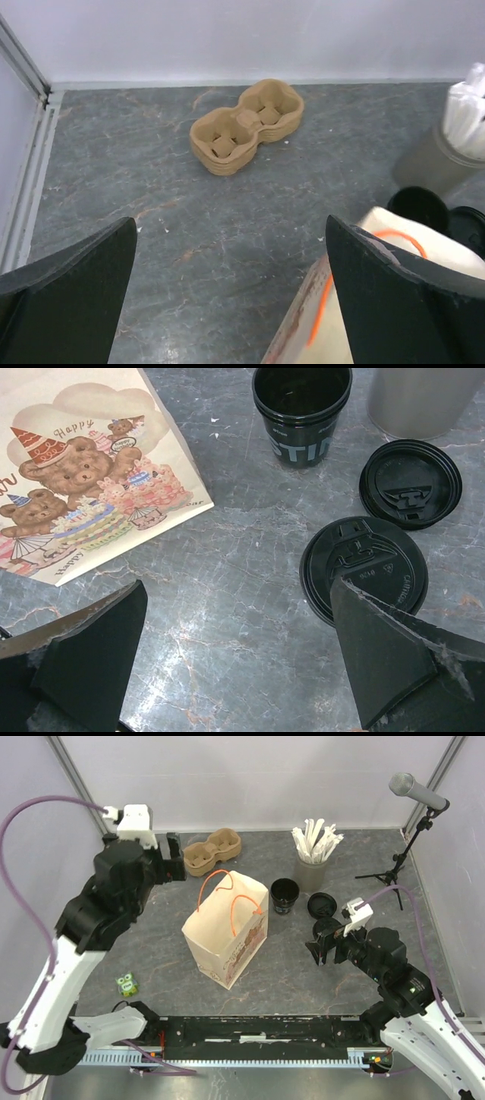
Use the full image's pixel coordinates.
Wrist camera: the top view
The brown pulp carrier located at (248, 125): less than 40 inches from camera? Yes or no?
Yes.

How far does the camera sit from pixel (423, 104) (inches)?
28.3 inches.

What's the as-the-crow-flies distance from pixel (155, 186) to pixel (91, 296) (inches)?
20.3 inches.

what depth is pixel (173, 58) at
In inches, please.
26.6 inches.

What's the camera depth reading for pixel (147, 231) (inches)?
22.2 inches.

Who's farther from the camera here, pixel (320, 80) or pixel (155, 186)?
Pixel (320, 80).

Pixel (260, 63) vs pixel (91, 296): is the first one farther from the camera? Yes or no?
Yes.

